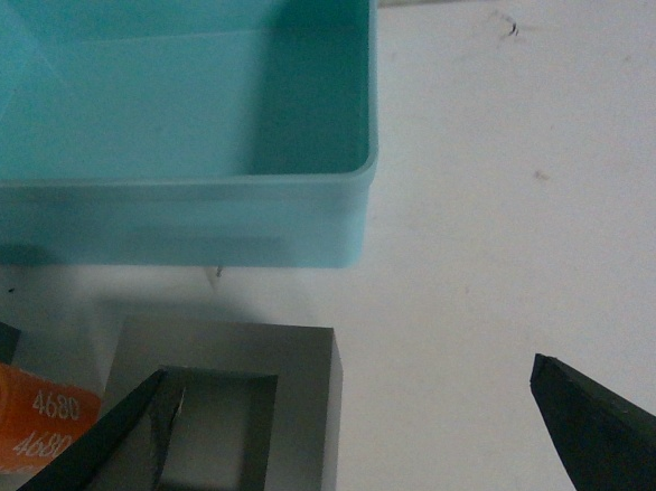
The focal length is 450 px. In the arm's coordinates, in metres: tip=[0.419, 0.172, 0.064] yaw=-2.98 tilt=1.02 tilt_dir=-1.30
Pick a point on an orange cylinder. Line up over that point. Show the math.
Orange cylinder: at (8, 419)
Spot straight below the gripper: (356, 451)
Error right in the picture: about -0.138 m
Error up in the picture: about 0.002 m
Picture right, in the arm's axes = (cos(yaw), sin(yaw)) = (cos(-2.98), sin(-2.98)) = (-0.987, -0.161)
Picture up, in the arm's axes = (-sin(yaw), cos(yaw)) = (0.161, -0.987)
Move = error right * picture right + error up * picture up = -0.138 * (-0.987, -0.161) + 0.002 * (0.161, -0.987) = (0.137, 0.020) m
Goal = tip + move = (0.419, 0.172) + (0.137, 0.020) = (0.556, 0.192) m
Length of the move = sqrt(0.137^2 + 0.020^2) = 0.138 m
Already lined up (within 0.02 m)? 0.138 >= 0.02, so no
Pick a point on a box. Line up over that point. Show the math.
Box: at (116, 131)
Spot straight below the gripper: (356, 451)
Error right in the picture: about -0.178 m
Error up in the picture: about 0.235 m
Picture right, in the arm's axes = (cos(yaw), sin(yaw)) = (cos(-2.98), sin(-2.98)) = (-0.987, -0.161)
Picture up, in the arm's axes = (-sin(yaw), cos(yaw)) = (0.161, -0.987)
Move = error right * picture right + error up * picture up = -0.178 * (-0.987, -0.161) + 0.235 * (0.161, -0.987) = (0.214, -0.203) m
Goal = tip + move = (0.419, 0.172) + (0.214, -0.203) = (0.633, -0.031) m
Length of the move = sqrt(0.214^2 + (-0.203)^2) = 0.295 m
Already lined up (within 0.02 m)? 0.295 >= 0.02, so no
